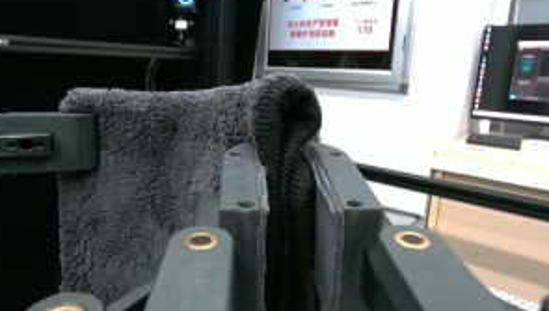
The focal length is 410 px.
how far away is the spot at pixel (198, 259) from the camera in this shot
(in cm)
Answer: Roughly 6.4 centimetres.
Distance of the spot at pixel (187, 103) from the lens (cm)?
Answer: Roughly 15.7 centimetres.
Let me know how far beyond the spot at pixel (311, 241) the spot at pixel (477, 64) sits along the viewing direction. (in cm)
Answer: Roughly 152.9 centimetres.
